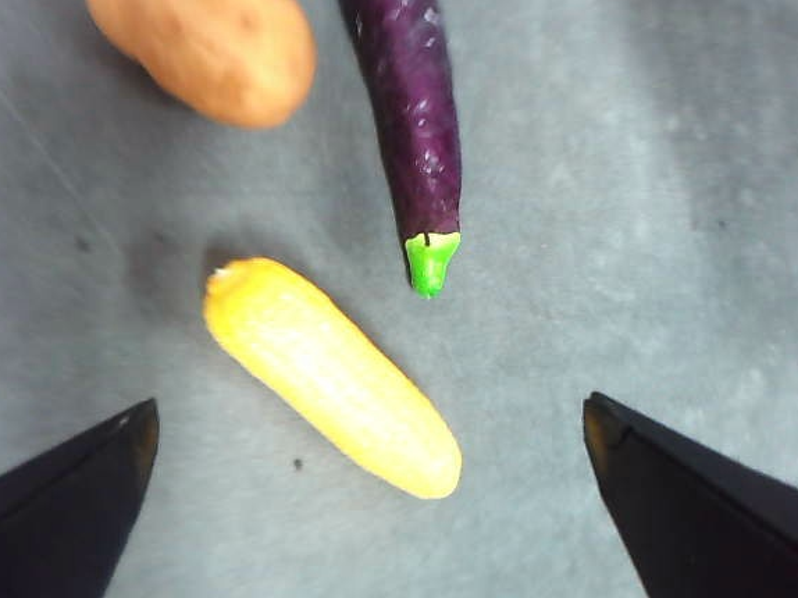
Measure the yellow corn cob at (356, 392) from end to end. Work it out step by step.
Real span ≈ 13.3 cm
Edge pixels: (215, 271), (458, 479)
Span in the image = sqrt((458 - 215)^2 + (479 - 271)^2) = 320 px
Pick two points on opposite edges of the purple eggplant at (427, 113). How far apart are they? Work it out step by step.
Real span ≈ 4.0 cm
Edge pixels: (377, 127), (455, 106)
Span in the image = sqrt((455 - 377)^2 + (127 - 106)^2) = 81 px
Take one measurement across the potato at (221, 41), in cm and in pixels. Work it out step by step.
Real span ≈ 7.8 cm
Edge pixels: (110, 41), (313, 41)
Span in the image = 313 - 110 = 203 px
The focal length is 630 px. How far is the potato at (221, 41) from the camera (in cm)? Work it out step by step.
Distance from the camera = focal length * real span / span in the image = 630 * 7.8 / 203 = 24.2 cm
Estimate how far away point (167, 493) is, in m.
0.248
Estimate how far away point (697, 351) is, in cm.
37.6
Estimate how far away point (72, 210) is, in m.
0.249
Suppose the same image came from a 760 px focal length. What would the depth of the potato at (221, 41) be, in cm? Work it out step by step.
Distance from the camera = focal length * real span / span in the image = 760 * 7.8 / 203 = 29.2 cm
